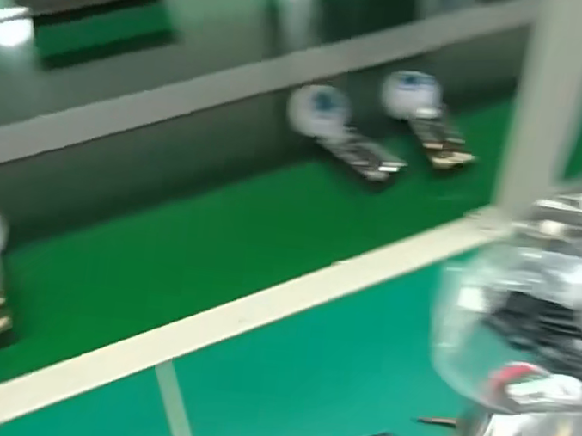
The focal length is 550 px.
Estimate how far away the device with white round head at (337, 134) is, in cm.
69.0
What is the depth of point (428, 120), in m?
0.697
